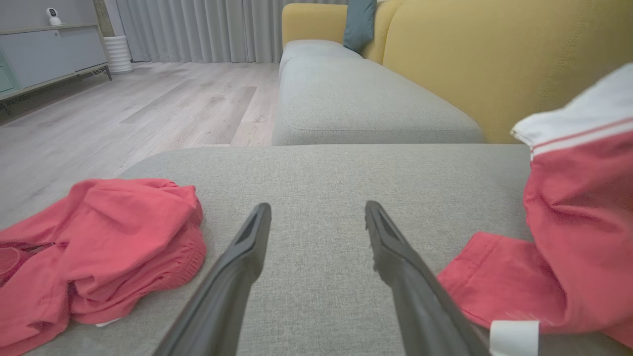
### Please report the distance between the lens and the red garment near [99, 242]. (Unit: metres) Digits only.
0.171

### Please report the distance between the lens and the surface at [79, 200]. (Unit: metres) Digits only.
0.203

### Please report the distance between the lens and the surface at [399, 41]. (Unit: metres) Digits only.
1.241

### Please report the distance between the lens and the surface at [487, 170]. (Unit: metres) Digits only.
0.341

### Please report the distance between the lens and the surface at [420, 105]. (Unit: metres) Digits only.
0.674

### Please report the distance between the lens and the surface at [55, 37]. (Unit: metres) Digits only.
1.705

